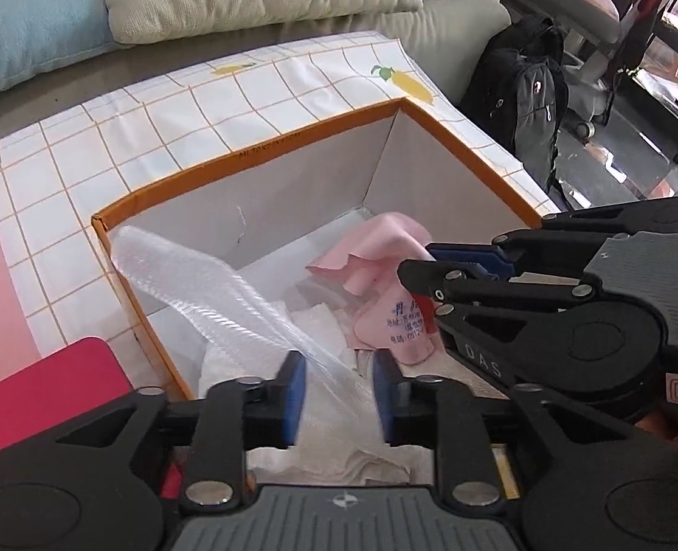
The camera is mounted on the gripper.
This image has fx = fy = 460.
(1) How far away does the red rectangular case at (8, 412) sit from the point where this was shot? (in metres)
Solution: 0.130 m
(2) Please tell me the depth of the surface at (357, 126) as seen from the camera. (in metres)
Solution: 0.278 m
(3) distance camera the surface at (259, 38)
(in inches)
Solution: 20.3 in
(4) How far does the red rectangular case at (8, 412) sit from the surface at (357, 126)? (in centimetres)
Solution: 24.9 cm
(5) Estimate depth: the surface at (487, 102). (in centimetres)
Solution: 79.6 cm
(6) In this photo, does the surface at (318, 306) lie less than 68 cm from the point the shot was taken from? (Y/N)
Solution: Y
